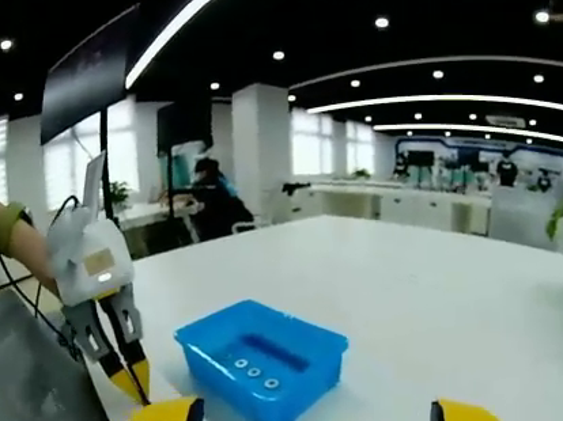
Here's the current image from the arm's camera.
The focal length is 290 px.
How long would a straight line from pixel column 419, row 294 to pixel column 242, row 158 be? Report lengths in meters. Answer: Looks like 3.997 meters.
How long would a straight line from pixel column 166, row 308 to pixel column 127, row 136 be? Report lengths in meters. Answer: Looks like 4.215 meters.
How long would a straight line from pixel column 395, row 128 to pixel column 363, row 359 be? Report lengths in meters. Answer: Looks like 6.013 meters.
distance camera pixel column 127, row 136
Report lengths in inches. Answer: About 151.1 inches from the camera.
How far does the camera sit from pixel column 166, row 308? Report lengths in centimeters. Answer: 46.8 centimeters from the camera.
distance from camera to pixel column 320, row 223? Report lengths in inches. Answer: It's about 47.1 inches away.
